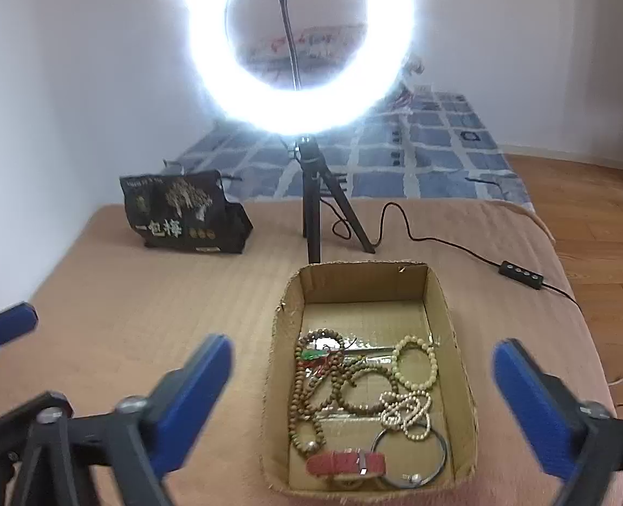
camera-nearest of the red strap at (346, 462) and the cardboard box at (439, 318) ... the red strap
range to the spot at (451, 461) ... 244 mm
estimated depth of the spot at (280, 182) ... 754 mm
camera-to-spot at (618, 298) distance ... 673 mm
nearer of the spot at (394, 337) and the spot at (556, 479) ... the spot at (556, 479)
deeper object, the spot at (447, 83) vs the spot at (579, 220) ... the spot at (447, 83)
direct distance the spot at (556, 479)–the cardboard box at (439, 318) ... 224 mm
